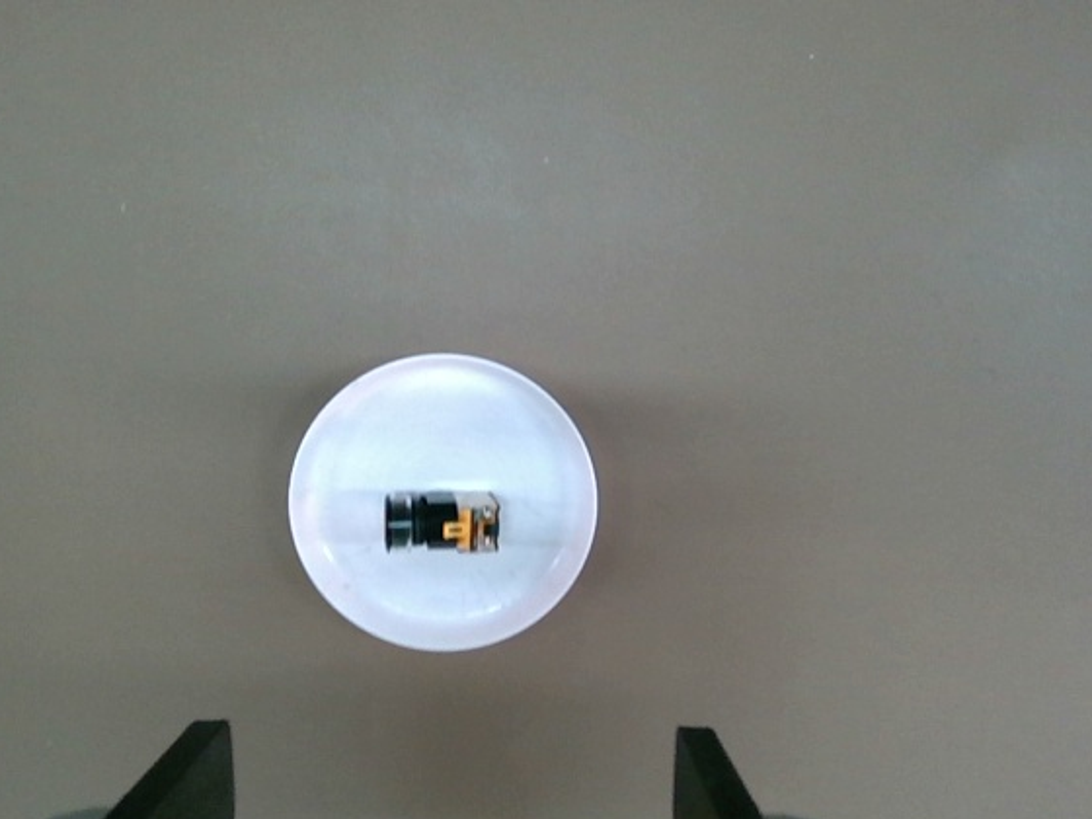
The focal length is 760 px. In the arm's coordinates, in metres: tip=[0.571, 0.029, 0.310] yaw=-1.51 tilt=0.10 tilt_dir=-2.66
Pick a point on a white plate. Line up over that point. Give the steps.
White plate: at (429, 420)
Spot straight below the gripper: (465, 463)
Offset right in the picture ~ -0.021 m
Offset up in the picture ~ 0.027 m
Picture right, in the arm's axes = (cos(yaw), sin(yaw)) = (cos(-1.51), sin(-1.51)) = (0.061, -0.998)
Picture up, in the arm's axes = (-sin(yaw), cos(yaw)) = (0.998, 0.061)
Move = offset right * picture right + offset up * picture up = -0.021 * (0.061, -0.998) + 0.027 * (0.998, 0.061) = (0.026, 0.023) m
Goal = tip + move = (0.571, 0.029) + (0.026, 0.023) = (0.597, 0.052) m
Length of the move = sqrt(0.026**2 + 0.023**2) = 0.035 m
Lined up before the move (within 0.02 m)? 0.035 >= 0.02, so no
